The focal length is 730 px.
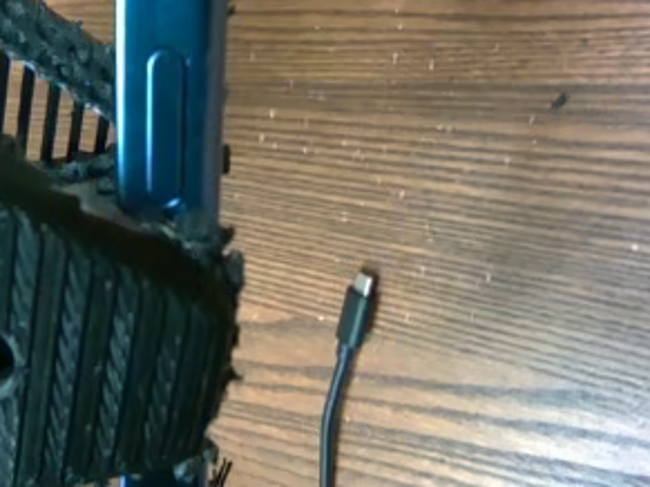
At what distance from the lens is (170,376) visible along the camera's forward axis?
0.167 ft

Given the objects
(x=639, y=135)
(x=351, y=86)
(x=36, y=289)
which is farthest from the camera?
(x=351, y=86)

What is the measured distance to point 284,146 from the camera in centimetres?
27.8

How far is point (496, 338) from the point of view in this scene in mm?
249

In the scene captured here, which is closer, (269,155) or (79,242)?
(79,242)

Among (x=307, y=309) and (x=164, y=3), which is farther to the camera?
(x=307, y=309)

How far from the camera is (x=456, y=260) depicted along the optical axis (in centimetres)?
25.1

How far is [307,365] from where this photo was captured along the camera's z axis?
0.294 m

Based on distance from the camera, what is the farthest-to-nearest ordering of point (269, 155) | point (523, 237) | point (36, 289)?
1. point (269, 155)
2. point (523, 237)
3. point (36, 289)

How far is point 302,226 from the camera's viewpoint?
28.1 cm

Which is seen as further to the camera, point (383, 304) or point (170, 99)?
point (383, 304)

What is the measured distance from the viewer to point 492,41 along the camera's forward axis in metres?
0.230

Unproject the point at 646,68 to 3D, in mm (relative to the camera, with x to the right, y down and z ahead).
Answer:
(82, -46, 211)

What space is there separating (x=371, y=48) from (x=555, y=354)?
0.114m

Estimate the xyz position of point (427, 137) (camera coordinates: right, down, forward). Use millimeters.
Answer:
(32, -34, 247)

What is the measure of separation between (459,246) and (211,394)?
0.663 feet

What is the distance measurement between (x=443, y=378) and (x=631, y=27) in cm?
12.2

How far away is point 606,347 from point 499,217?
4.9 centimetres

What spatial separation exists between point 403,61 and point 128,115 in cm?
20.6

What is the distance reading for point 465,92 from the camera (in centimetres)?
23.7

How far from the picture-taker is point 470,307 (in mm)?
252

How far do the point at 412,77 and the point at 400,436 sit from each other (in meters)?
0.130

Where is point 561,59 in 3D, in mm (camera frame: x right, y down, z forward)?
(65, -52, 221)
